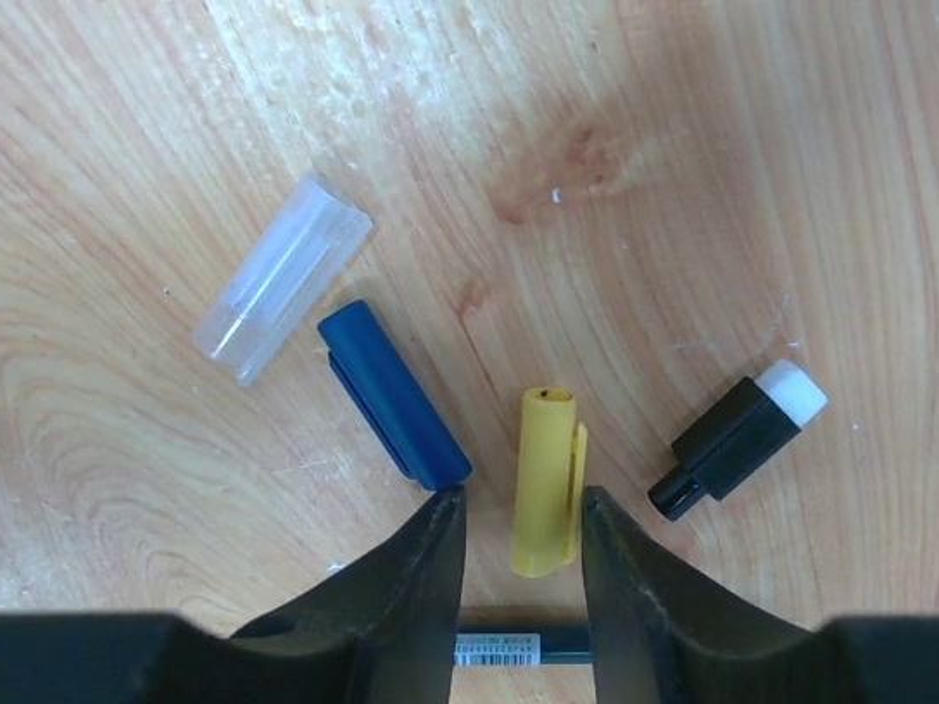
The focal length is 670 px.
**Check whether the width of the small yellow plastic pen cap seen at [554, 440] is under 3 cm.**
yes

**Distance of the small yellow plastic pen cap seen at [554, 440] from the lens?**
14.3 cm

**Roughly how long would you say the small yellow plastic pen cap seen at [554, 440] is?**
4.2 cm

